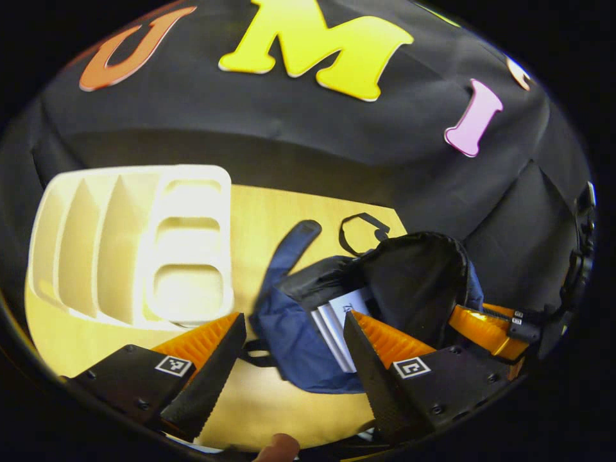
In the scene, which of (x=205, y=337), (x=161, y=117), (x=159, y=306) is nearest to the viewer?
(x=205, y=337)

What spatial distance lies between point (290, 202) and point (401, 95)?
0.389m

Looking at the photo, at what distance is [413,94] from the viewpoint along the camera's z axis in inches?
11.16

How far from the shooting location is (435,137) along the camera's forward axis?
36.6 cm

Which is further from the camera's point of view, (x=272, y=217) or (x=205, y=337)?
(x=272, y=217)

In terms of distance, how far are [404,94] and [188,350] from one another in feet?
1.675

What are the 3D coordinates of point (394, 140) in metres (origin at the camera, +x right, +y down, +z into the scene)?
(0.199, -0.236, 0.393)

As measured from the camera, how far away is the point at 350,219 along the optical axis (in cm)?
52.8

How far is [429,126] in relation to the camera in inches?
13.82

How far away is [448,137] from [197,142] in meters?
0.569

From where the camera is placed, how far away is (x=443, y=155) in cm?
38.8

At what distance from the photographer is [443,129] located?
34.4 centimetres

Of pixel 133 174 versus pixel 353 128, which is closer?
pixel 133 174

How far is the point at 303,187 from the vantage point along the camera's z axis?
0.506 metres

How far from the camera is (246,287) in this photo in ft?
1.175

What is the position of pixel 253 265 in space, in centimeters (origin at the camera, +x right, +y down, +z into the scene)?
(-10.9, 7.9, 38.8)

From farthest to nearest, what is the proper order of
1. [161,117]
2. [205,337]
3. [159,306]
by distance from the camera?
[161,117] > [159,306] > [205,337]

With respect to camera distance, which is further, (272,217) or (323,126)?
(272,217)

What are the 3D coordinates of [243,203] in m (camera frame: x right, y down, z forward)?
(-0.152, -0.075, 0.459)

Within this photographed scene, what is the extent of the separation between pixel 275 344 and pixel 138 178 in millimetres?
356

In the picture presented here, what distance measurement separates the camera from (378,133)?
374mm

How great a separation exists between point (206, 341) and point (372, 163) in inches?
19.19

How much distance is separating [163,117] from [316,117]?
1.037 feet
